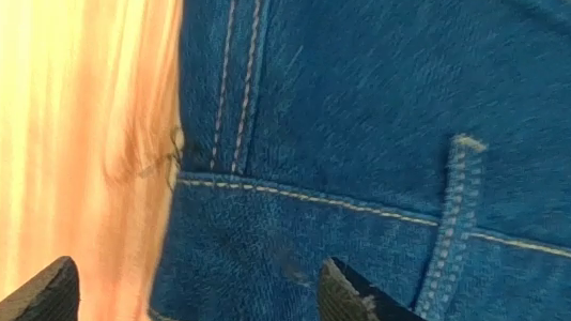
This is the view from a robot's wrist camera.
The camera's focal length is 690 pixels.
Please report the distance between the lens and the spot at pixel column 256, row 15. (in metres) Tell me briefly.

In camera coordinates, the spot at pixel column 256, row 15 has a depth of 0.185 metres.

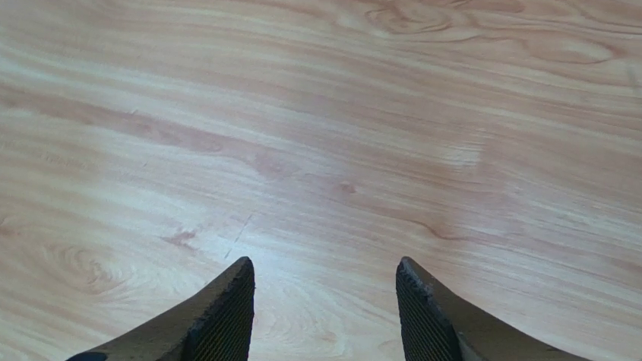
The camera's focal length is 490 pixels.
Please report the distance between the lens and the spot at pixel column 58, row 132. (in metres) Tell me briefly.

In camera coordinates, the spot at pixel column 58, row 132 has a depth of 0.329 metres.

